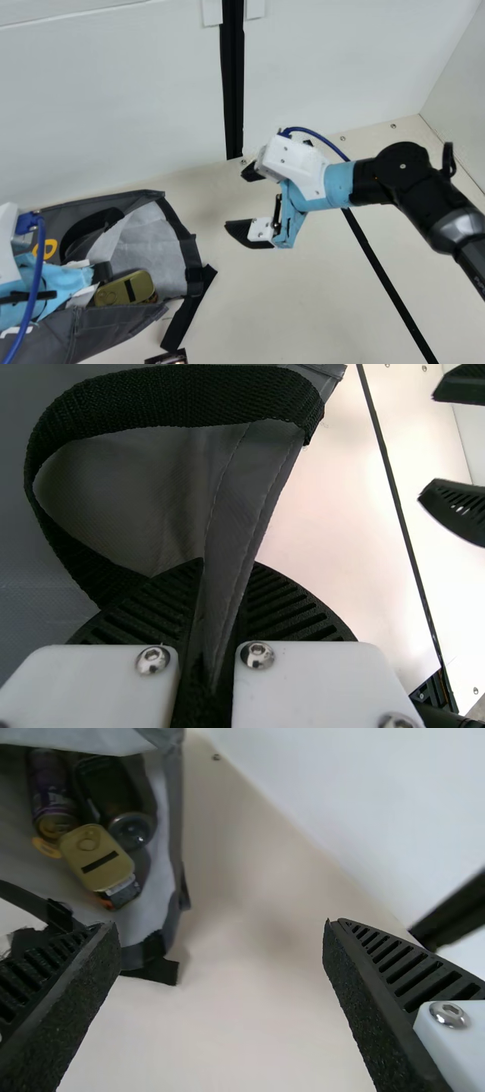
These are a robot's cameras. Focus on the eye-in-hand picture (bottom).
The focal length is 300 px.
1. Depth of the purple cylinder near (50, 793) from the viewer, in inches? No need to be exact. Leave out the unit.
15
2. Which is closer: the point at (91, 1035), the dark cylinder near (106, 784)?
point at (91, 1035)
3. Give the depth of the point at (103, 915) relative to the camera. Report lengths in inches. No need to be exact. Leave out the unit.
14
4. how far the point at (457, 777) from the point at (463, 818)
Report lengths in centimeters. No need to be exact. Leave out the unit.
3
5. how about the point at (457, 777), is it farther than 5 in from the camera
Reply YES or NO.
YES
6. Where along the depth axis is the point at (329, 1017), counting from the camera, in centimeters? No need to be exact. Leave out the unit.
31
